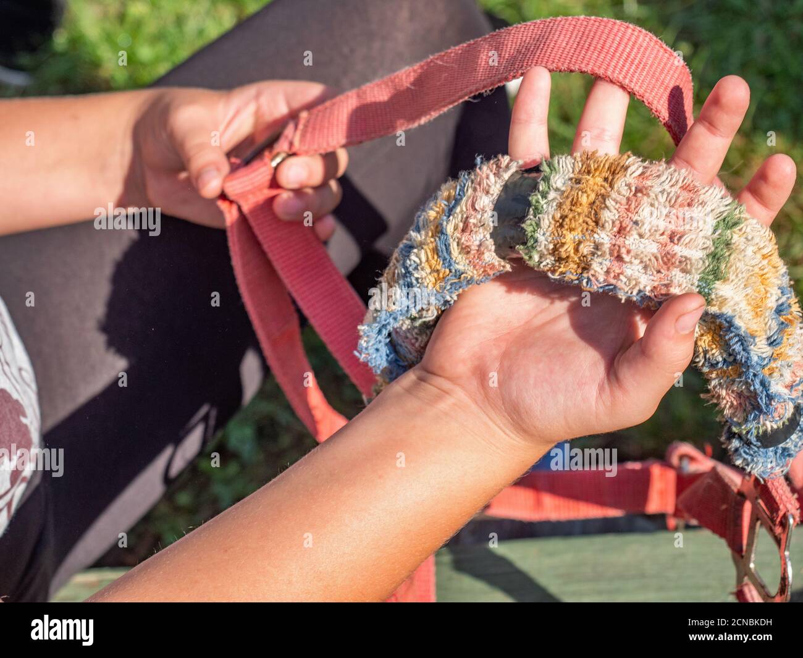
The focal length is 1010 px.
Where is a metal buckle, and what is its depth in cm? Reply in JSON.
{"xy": [750, 548], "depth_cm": 42.2}
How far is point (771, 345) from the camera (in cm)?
34.9
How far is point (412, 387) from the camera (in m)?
0.382
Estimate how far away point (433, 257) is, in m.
0.366
